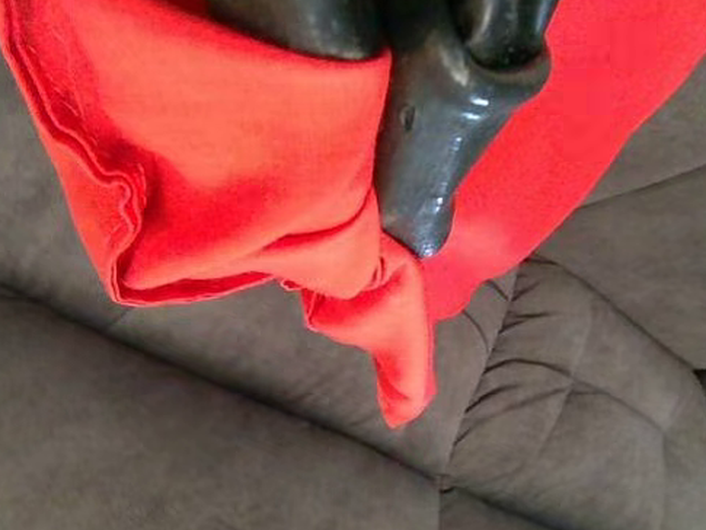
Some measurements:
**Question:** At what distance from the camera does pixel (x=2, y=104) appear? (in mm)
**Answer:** Pixel (x=2, y=104) sits about 375 millimetres away.

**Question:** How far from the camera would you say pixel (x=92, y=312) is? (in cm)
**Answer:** Around 42.5 centimetres.

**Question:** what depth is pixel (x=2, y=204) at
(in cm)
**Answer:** That's 38.2 centimetres.

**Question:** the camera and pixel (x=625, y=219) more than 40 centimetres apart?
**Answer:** Yes.

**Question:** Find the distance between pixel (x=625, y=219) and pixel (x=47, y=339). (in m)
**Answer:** It's about 0.624 metres.

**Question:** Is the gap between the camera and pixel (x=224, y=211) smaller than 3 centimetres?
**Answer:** No.

